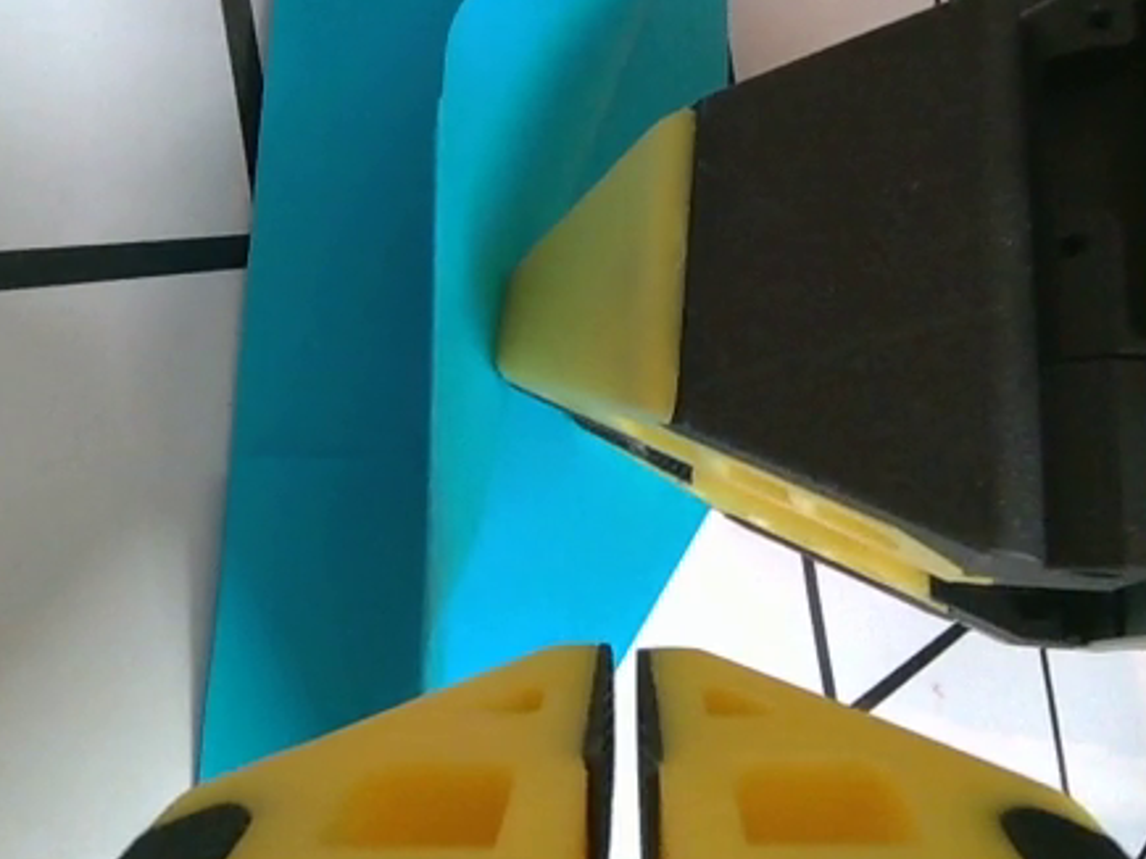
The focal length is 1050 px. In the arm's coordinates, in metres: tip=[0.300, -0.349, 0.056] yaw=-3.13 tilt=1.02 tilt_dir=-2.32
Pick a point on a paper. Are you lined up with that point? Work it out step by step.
Paper: at (367, 204)
Spot straight below the gripper: (334, 652)
Error right in the image ≈ 0.001 m
Error up in the image ≈ 0.056 m
Image right, in the arm's axes = (cos(yaw), sin(yaw)) = (cos(-3.13), sin(-3.13)) = (-1.000, -0.012)
Image up, in the arm's axes = (-sin(yaw), cos(yaw)) = (0.012, -1.000)
Move = error right * image right + error up * image up = 0.001 * (-1.000, -0.012) + 0.056 * (0.012, -1.000) = (0.000, -0.056) m
Target = tip + move = (0.300, -0.349) + (0.000, -0.056) = (0.300, -0.405) m
Length of the move = sqrt(0.000^2 + (-0.056)^2) = 0.056 m
Lined up (within 0.02 m)? 0.056 >= 0.02, so no
